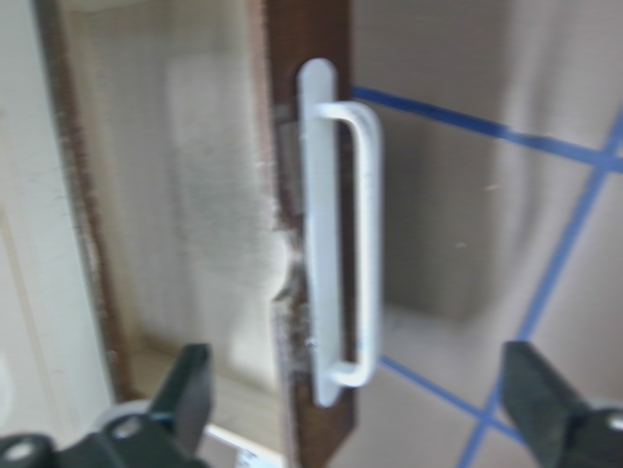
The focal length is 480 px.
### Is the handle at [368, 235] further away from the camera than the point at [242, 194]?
no

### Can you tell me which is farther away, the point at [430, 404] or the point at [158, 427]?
the point at [430, 404]

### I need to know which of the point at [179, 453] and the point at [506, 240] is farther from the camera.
the point at [506, 240]

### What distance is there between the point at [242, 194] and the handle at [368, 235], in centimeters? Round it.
11 centimetres

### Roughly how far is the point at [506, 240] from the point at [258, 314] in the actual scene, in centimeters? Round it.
19 centimetres

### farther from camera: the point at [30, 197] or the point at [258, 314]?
the point at [258, 314]

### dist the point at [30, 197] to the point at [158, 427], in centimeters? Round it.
24 centimetres

